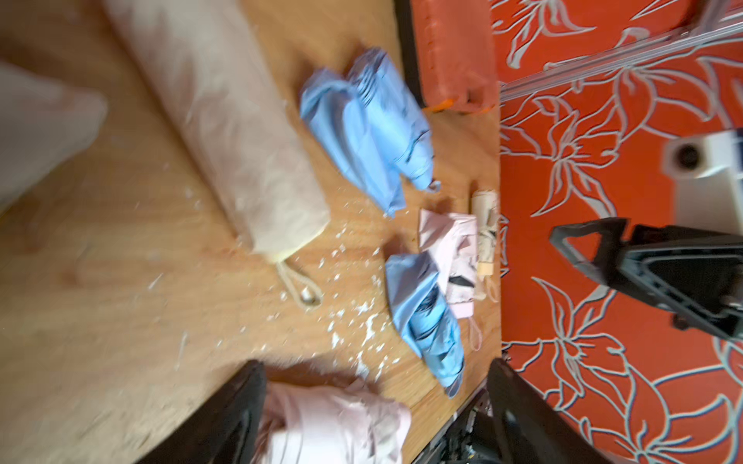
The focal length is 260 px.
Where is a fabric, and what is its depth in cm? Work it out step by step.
Position in the image: (424, 319)
Edges: (400, 334), (453, 315)
Apparent size = √((453 - 400)² + (334 - 315)²) = 56 px
Actual size ≈ 7.0 cm
Depth = focal length × actual size / apparent size = 260 × 7.0 / 56 = 32.5 cm
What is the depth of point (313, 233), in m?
0.18
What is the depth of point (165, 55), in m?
0.13
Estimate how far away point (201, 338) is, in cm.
17.0
